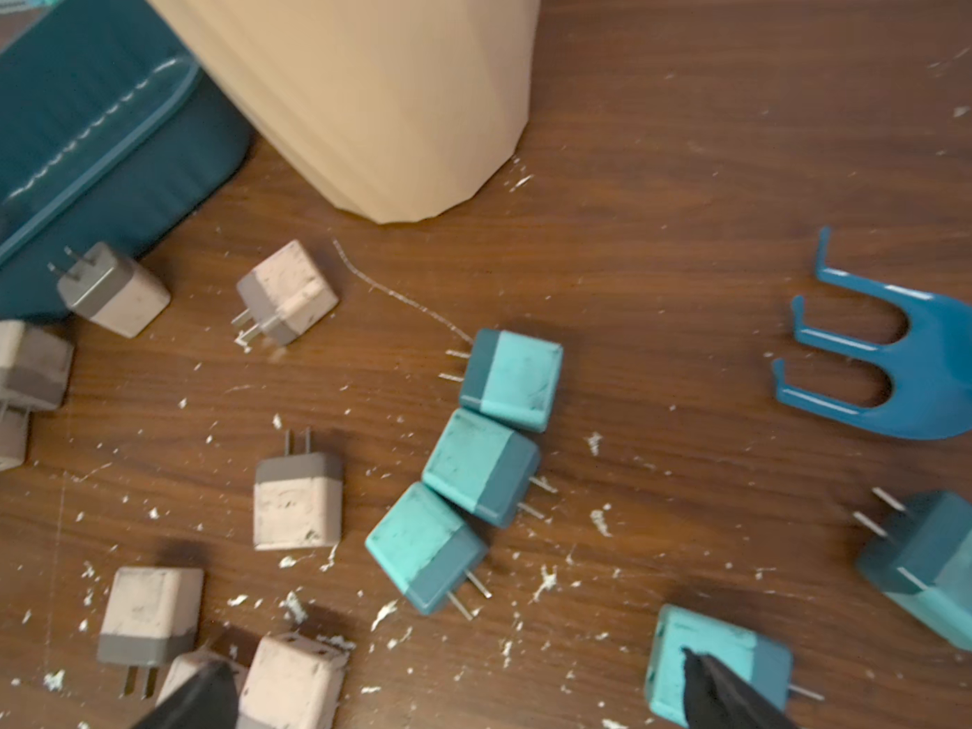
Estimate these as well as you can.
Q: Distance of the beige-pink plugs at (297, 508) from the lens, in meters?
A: Around 0.243 m
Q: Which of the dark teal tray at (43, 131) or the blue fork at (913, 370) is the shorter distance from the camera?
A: The blue fork
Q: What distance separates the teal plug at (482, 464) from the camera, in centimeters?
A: Around 22.6 cm
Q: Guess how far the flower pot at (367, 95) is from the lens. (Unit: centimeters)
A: Around 20.7 cm
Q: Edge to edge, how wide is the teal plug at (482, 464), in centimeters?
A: Around 4.8 cm
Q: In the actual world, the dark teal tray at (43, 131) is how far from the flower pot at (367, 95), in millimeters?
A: Around 351 mm
